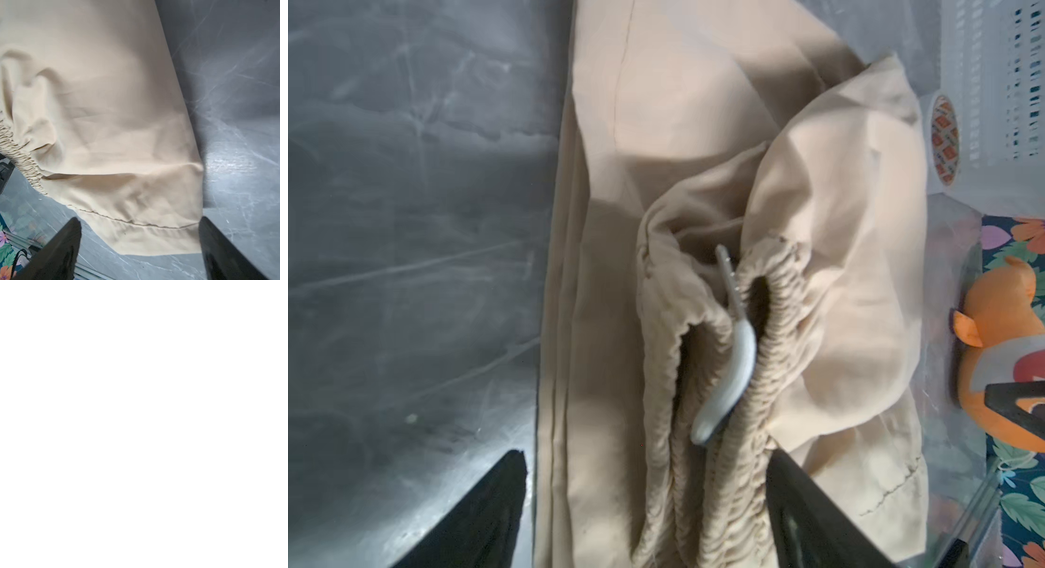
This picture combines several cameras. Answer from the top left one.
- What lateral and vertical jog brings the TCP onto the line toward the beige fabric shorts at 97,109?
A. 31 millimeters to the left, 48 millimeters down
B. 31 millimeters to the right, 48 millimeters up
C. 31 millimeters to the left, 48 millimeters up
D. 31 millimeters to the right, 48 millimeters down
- C
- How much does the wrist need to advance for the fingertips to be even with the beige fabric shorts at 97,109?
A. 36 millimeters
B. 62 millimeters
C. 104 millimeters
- B
